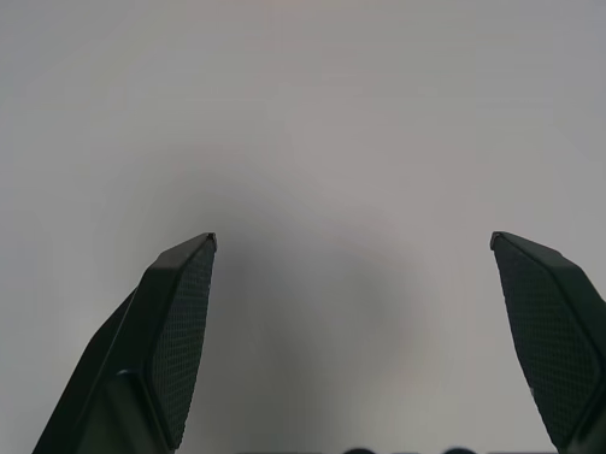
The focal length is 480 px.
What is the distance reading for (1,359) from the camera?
7.30 inches

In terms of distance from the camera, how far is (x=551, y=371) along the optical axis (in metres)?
0.092

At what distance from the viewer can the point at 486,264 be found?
0.747ft

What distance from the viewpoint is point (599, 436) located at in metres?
0.080

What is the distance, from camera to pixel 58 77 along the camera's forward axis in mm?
273

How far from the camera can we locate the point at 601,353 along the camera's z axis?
2.98 inches

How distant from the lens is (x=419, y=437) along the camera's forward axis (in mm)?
187

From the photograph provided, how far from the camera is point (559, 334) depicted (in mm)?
89
